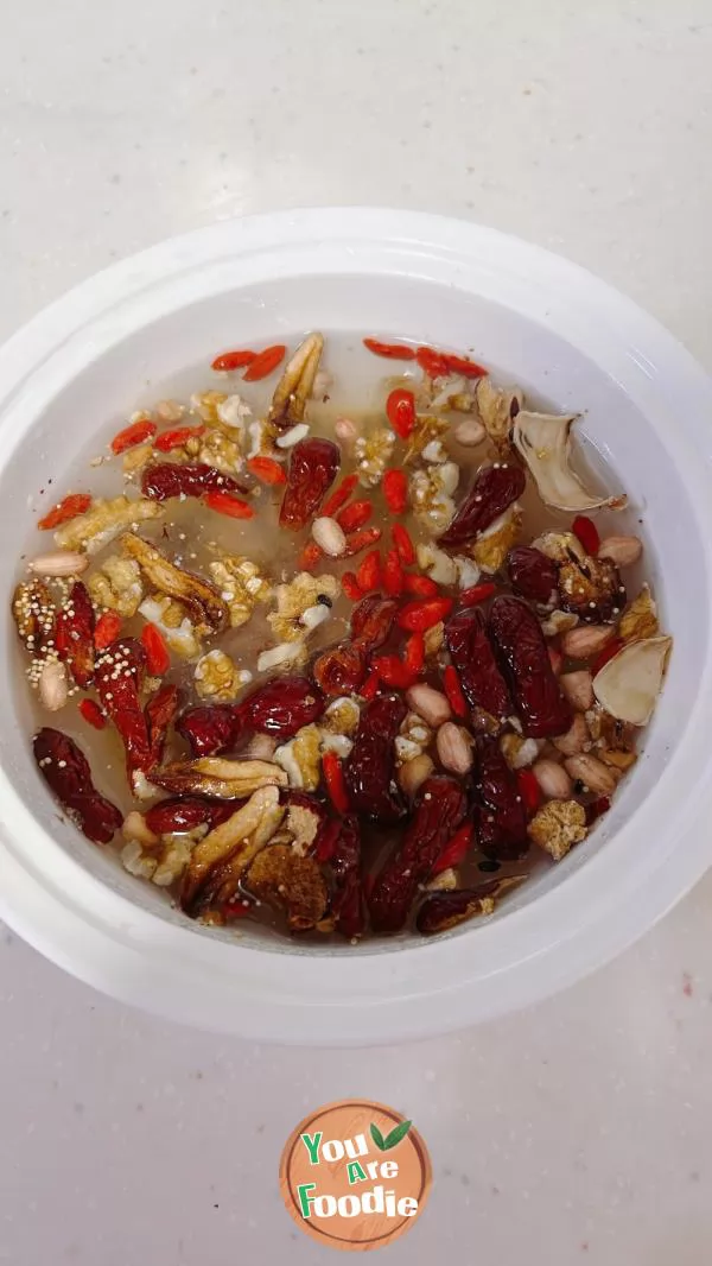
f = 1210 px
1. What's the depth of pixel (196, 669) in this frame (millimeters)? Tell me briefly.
The z-distance from the camera to pixel (196, 669) is 375 millimeters.
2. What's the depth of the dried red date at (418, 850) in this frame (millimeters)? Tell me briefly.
The z-distance from the camera to the dried red date at (418, 850) is 349 millimeters.
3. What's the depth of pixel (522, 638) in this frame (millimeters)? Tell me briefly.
The z-distance from the camera to pixel (522, 638) is 364 millimeters.
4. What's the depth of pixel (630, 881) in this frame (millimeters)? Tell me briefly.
The z-distance from the camera to pixel (630, 881) is 315 millimeters.
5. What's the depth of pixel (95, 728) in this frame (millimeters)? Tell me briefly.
The z-distance from the camera to pixel (95, 728) is 370 millimeters.
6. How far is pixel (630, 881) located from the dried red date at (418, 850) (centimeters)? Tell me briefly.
Going straight from pixel (630, 881) to the dried red date at (418, 850) covers 6.4 centimeters.
